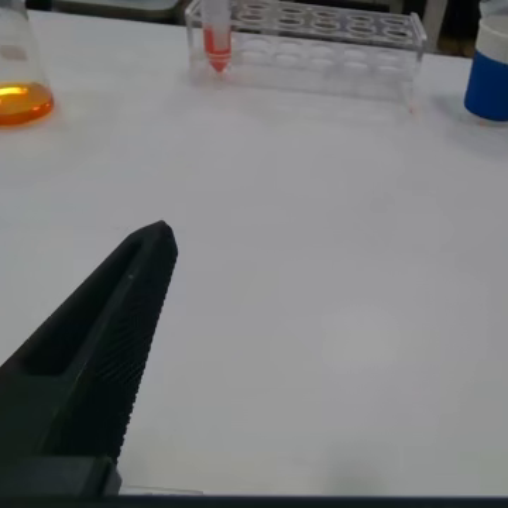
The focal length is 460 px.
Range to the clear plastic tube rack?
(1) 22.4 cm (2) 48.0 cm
(2)
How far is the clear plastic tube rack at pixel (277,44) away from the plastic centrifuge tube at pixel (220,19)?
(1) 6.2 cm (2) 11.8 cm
(1)
